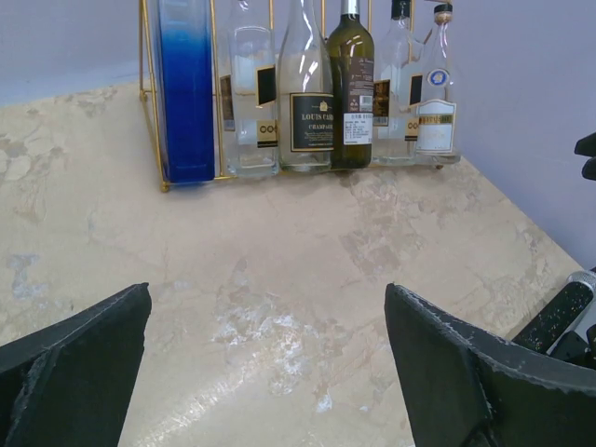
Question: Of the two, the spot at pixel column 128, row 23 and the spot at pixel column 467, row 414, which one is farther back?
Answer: The spot at pixel column 128, row 23 is more distant.

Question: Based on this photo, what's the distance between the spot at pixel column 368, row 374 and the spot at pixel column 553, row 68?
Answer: Around 577 mm.

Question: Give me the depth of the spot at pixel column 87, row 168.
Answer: 519 mm, roughly.

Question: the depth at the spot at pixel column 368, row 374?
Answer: Looks like 471 mm.

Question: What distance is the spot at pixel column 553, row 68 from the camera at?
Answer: The camera is 659 mm from the spot at pixel column 553, row 68.

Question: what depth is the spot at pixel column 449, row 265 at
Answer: The depth is 615 mm.

